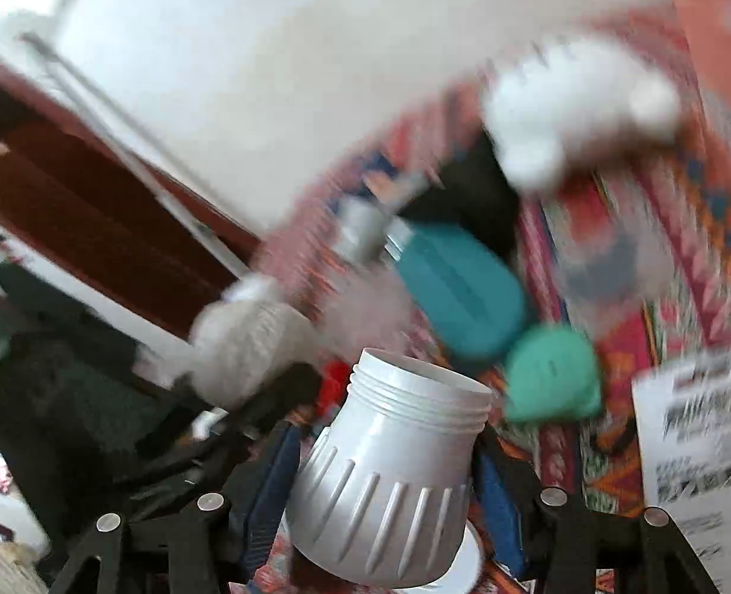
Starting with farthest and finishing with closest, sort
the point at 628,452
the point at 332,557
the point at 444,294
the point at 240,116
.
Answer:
the point at 240,116, the point at 444,294, the point at 628,452, the point at 332,557

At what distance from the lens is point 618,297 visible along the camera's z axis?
0.603ft

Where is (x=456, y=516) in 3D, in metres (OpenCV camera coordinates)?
(0.020, 0.049, 0.075)

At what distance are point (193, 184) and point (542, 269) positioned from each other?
958 mm

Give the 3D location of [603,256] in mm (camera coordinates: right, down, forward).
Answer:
(145, -29, 204)

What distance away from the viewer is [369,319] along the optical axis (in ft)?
1.131

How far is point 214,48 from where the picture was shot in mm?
614

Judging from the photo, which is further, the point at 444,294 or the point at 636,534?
the point at 444,294

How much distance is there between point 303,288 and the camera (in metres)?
0.495

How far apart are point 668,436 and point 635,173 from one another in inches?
7.17

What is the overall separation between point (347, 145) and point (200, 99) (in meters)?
0.358

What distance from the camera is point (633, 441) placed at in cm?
13.9

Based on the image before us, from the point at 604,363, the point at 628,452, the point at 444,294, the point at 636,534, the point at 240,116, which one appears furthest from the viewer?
the point at 240,116

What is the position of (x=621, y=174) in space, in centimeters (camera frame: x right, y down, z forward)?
(17.9, -9.3, 22.1)

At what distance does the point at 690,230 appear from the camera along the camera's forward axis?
0.164 metres

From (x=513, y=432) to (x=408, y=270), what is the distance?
0.481 ft

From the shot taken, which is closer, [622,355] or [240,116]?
[622,355]

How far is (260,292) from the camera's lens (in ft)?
1.382

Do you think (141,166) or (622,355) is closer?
(622,355)

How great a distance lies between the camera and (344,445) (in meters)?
0.078

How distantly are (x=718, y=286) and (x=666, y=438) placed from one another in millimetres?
87

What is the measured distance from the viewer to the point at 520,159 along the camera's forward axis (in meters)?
0.237

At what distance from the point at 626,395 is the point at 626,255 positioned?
0.088 metres
